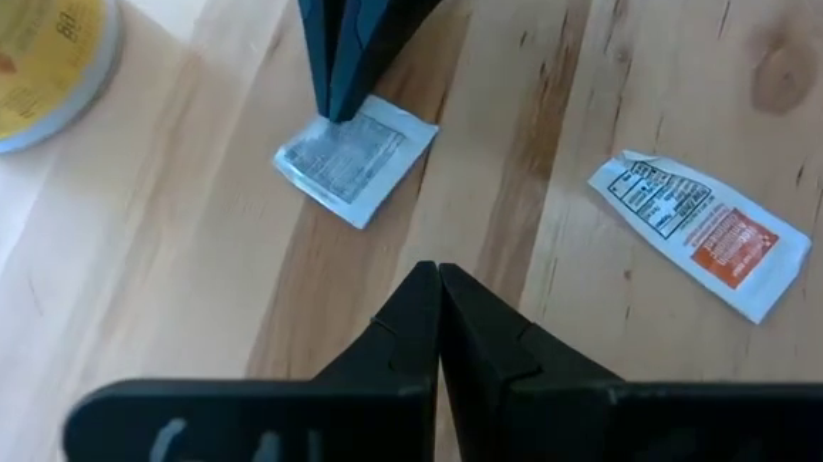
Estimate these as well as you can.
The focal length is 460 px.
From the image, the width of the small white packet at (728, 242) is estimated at 3.1 centimeters.
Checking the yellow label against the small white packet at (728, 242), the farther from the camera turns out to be the yellow label.
